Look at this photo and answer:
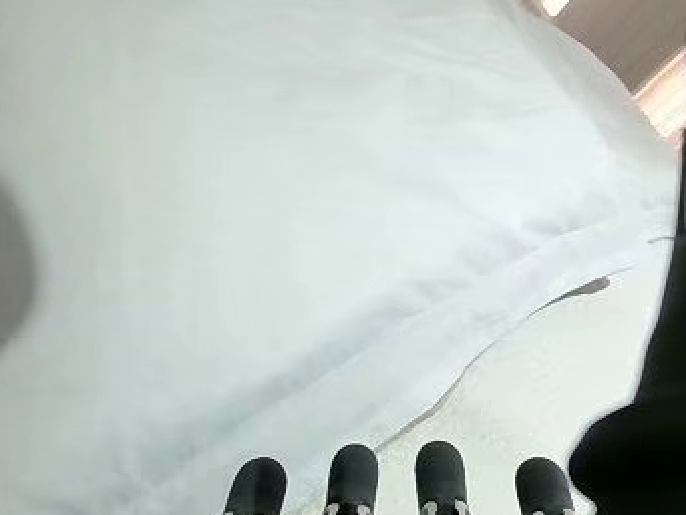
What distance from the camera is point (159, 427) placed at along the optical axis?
0.331 metres

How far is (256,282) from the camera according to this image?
0.355 metres

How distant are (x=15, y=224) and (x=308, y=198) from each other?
6.48 inches

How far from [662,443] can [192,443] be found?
30.6cm

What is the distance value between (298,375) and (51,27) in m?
0.256

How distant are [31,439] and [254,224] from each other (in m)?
0.162

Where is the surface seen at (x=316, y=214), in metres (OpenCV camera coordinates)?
(-0.014, -0.025, 0.368)

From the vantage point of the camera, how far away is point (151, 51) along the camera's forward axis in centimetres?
41.0

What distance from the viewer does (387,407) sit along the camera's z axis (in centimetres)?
34.3

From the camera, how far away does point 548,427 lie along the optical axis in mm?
365

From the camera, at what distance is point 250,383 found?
13.48 inches

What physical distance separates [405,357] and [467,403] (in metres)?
0.049

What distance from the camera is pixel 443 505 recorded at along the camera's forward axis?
12.6 cm

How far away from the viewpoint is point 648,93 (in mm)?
3091

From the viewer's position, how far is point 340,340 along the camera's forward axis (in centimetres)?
35.2

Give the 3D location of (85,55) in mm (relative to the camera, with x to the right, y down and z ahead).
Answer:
(-150, -118, 395)

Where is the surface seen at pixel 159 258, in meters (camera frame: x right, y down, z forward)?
(-0.101, 0.001, 0.360)

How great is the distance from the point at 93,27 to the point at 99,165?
101mm
